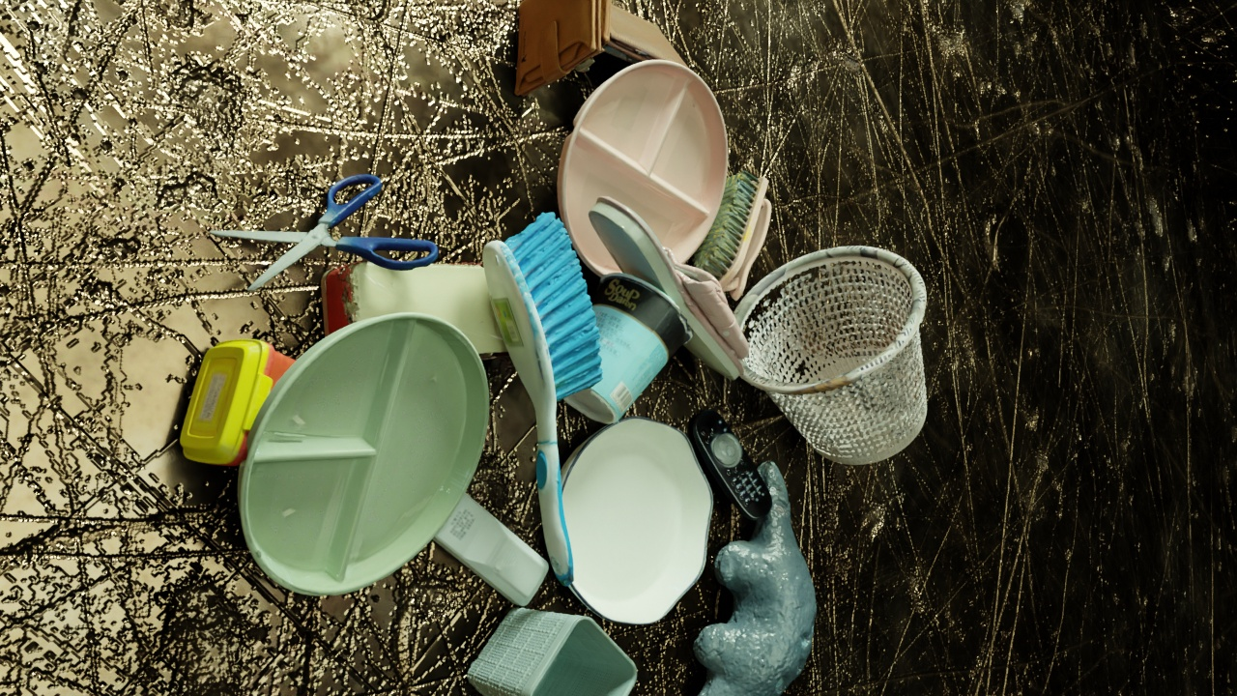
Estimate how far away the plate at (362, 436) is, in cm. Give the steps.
Opposite edges: (362, 320), (362, 588)
Actual size parallel to the image plane ~ 20.6 cm
Size in the image = 588 - 320 = 268 px
Focal length ~ 890 px
Distance = focal length * actual size / size in the image = 890 * 20.6 / 268 = 68.4 cm
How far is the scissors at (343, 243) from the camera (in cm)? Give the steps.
Opposite edges: (212, 231), (438, 253)
Actual size parallel to the image plane ~ 17.9 cm
Size in the image = sqrt((438 - 212)**2 + (253 - 231)**2) = 227 px
Distance = focal length * actual size / size in the image = 890 * 17.9 / 227 = 70.2 cm
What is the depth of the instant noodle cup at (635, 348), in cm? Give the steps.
Opposite edges: (659, 290), (576, 410)
Actual size parallel to the image plane ~ 14.4 cm
Size in the image = sqrt((659 - 576)**2 + (410 - 290)**2) = 146 px
Distance = focal length * actual size / size in the image = 890 * 14.4 / 146 = 87.8 cm
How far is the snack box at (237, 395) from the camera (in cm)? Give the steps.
Opposite edges: (259, 340), (197, 462)
Actual size parallel to the image plane ~ 10.1 cm
Size in the image = sqrt((259 - 197)**2 + (462 - 340)**2) = 137 px
Distance = focal length * actual size / size in the image = 890 * 10.1 / 137 = 65.6 cm
